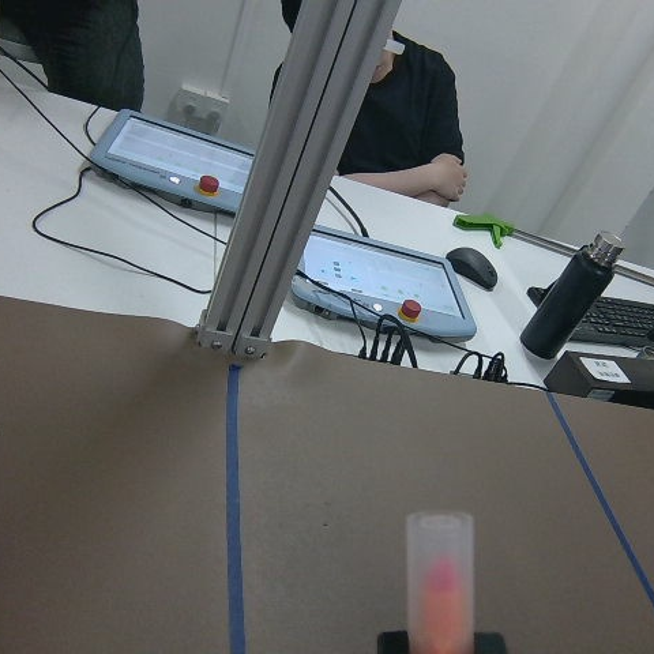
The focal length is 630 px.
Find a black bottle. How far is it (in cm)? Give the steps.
Pixel: (589, 273)
Endpoints: (531, 350), (615, 236)
Apparent size = sqrt((615 - 531)**2 + (350 - 236)**2) = 142 px
Physical size ~ 23.0 cm
Distance from the camera = focal length * physical size / apparent size = 630 * 23.0 / 142 = 102.0 cm
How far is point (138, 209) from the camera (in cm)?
93.4
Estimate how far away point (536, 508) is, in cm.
62.9
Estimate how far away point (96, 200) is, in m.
0.907
